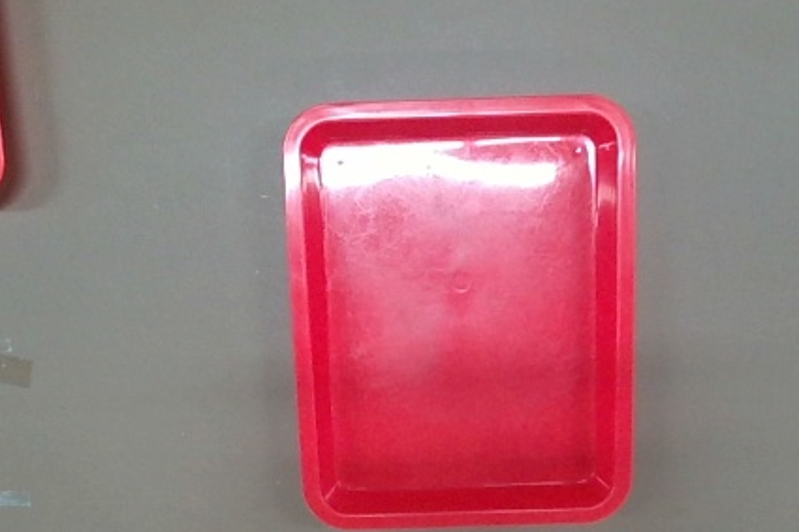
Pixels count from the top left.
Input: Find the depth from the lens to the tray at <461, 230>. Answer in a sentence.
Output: Seen from the camera, the tray at <461, 230> lies at a depth of 579 millimetres.
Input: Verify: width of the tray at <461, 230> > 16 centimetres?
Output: Yes.
